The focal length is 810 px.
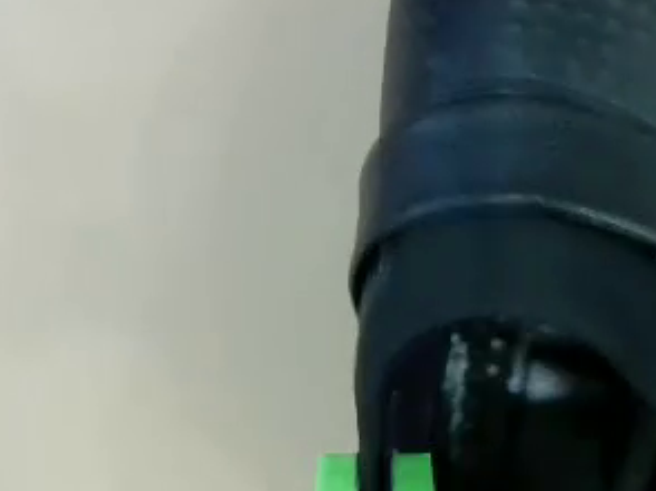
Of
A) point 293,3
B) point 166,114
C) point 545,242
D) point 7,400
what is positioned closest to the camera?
point 545,242

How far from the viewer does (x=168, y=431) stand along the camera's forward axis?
268 millimetres

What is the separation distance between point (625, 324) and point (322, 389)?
14.2cm

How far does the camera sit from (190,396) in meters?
0.26

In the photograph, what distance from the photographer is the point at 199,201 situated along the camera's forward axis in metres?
0.25

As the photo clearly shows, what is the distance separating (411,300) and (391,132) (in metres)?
0.03

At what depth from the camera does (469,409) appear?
0.13 metres

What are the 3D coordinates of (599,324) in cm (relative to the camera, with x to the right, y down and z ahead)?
(4.0, 1.1, 11.3)

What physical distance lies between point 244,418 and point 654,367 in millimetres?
166

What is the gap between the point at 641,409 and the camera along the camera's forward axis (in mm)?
121

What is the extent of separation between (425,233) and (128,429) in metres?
0.18

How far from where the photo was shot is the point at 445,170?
12.7cm

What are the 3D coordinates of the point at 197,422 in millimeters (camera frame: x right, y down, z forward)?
(-44, 59, 263)

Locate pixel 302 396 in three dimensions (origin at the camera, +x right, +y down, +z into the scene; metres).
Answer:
(-0.008, 0.046, 0.247)

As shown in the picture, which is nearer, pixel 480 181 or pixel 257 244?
pixel 480 181

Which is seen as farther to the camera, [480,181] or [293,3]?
[293,3]

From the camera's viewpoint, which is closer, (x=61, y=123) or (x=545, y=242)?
(x=545, y=242)

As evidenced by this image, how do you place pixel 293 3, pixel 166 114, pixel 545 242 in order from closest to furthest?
1. pixel 545 242
2. pixel 293 3
3. pixel 166 114

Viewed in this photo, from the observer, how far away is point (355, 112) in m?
0.23

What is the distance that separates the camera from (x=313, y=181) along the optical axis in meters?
0.23

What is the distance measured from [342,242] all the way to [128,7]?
0.334 ft

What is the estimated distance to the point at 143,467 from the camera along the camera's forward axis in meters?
0.28
